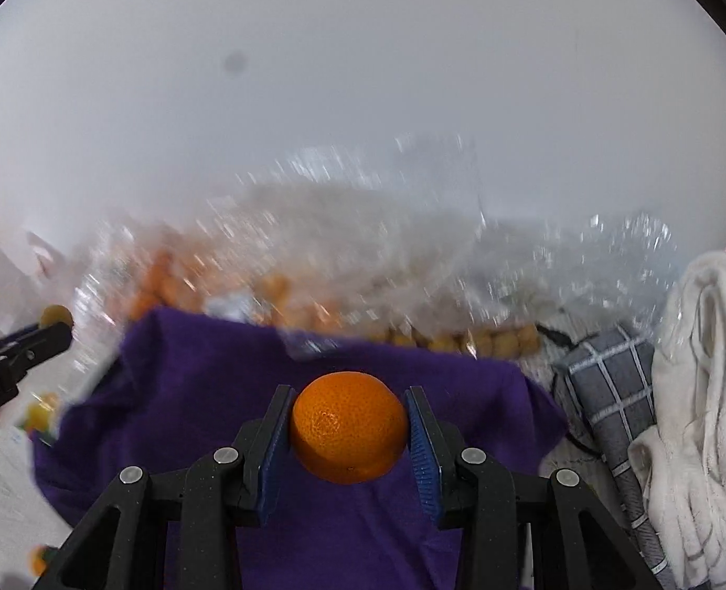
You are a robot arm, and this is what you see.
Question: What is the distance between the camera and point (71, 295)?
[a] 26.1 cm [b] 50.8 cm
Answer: a

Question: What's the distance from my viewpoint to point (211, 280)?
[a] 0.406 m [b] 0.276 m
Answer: b

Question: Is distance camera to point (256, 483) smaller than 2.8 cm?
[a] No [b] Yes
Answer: a

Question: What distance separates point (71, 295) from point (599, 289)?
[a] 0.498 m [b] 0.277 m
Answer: a

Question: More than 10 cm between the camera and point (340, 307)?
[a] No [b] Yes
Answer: b

